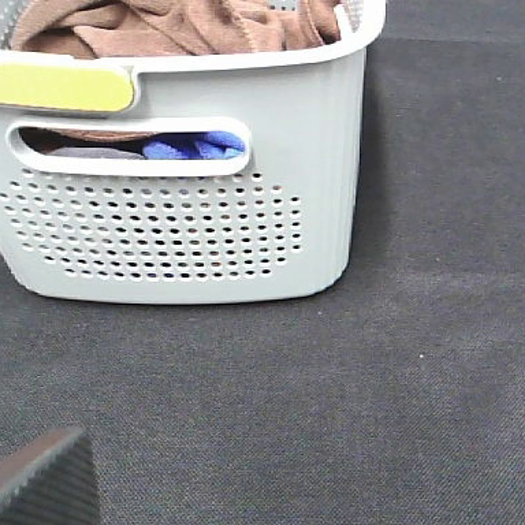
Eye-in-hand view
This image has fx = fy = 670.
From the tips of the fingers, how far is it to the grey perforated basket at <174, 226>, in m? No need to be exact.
0.31m
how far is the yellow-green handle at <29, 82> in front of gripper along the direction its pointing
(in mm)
244mm
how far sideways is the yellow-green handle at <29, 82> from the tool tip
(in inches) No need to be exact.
Left: 6in
